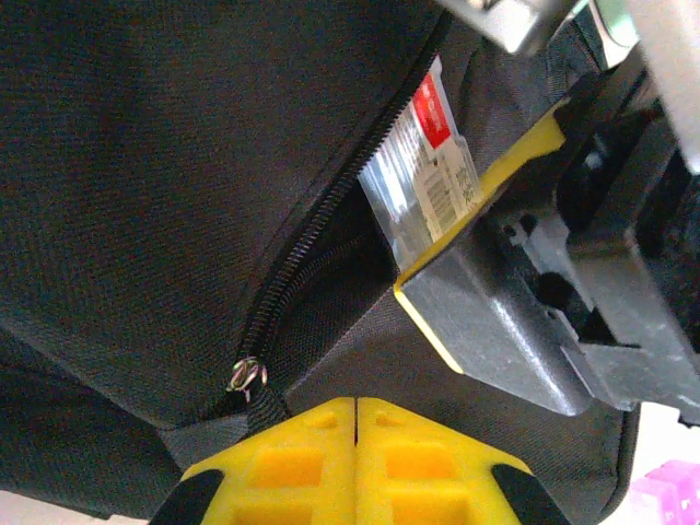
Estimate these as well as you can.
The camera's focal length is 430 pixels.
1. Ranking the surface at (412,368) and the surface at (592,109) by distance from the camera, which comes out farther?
The surface at (412,368).
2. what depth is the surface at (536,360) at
9.9 cm.
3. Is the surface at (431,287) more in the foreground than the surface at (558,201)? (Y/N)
N.
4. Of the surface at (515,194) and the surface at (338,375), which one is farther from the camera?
The surface at (338,375).
